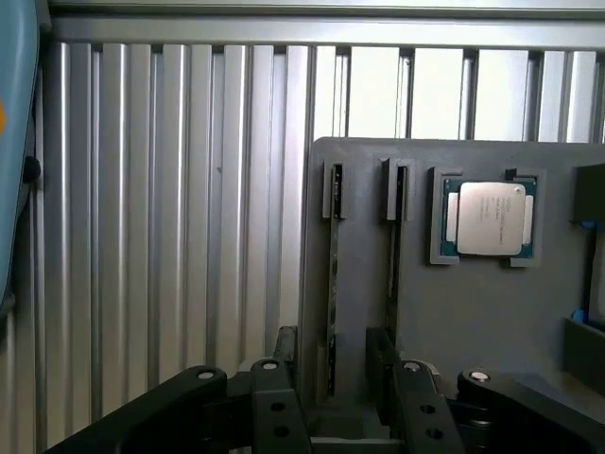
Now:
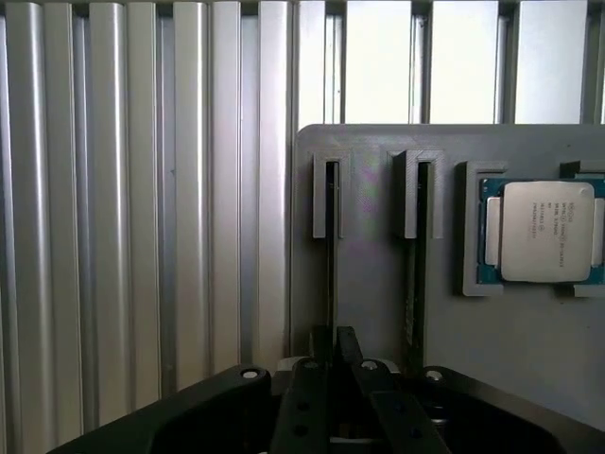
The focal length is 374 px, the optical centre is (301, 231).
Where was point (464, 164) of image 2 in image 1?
[432, 168]
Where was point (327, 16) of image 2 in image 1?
[337, 56]
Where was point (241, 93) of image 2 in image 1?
[272, 112]
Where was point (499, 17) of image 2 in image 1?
[465, 59]
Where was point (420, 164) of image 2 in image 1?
[399, 168]
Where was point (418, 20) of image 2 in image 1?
[405, 60]
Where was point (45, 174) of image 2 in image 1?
[126, 169]
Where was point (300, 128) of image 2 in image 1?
[315, 139]
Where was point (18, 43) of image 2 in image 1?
[110, 73]
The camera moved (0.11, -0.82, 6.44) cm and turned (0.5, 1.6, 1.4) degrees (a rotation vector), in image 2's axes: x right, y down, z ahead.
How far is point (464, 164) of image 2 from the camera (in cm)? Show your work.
Same point in image 1: (432, 168)
Lens distortion: small
Corrected for the turn = (432, 168) rotated by (-0.5, -1.6, -1.4) degrees = (419, 169)
Disparity in x = 419 − 464 = -45 px
Pixels from centre = 419 − 301 = 118 px
Depth = (focal length × move right − pixels from centre × move ahead) ÷ disparity = (374 × 0.11 − 118 × 6.44) ÷ (-45) = (41.14 − 759.92) ÷ (-45) = -718.78 ÷ (-45) = 16.0 cm
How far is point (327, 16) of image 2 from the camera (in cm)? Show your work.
Same point in image 1: (337, 56)
Lens distortion: small
Corrected for the turn = (337, 56) rotated by (-0.5, -1.6, -1.4) degrees = (322, 60)
Disparity in y = 60 − 16 = 44 px
Pixels from centre = 60 − 231 = -171 px
Depth = (focal length × move down − pixels from centre × move ahead) ÷ disparity = (374 × (-0.82) − (-171) × 6.44) ÷ 44 = (-306.68 − (-1101.24)) ÷ 44 = 794.56 ÷ 44 = 18.1 cm
